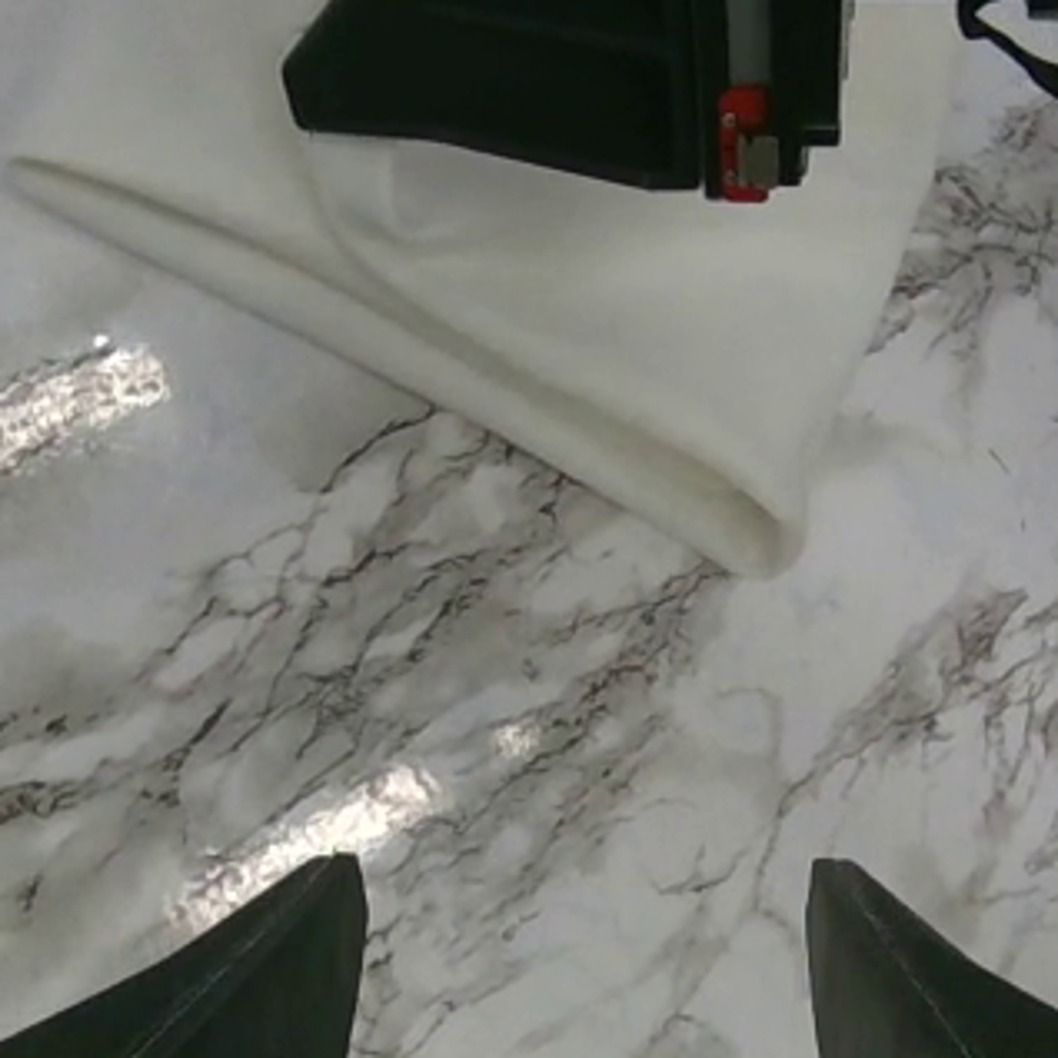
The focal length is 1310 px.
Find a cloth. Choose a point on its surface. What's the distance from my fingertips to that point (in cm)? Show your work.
Where the fingertips would meet: at (582, 885), depth ~ 14.9 cm
Cloth: at (663, 341), depth ~ 33.4 cm
Forward = object depth - fingertip depth = 33.4 - 14.9 = 18.5 cm
Right of the fingertips ~ 1.3 cm
Down from the fingertips ~ -11.6 cm
Distance = sqrt(forward**2 + right**2 + down**2) = sqrt(18.5**2 + 1.3**2 + (-11.6)**2) = 21.9 cm
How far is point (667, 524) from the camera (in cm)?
36.2
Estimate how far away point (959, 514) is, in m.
0.444
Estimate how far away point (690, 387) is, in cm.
33.7
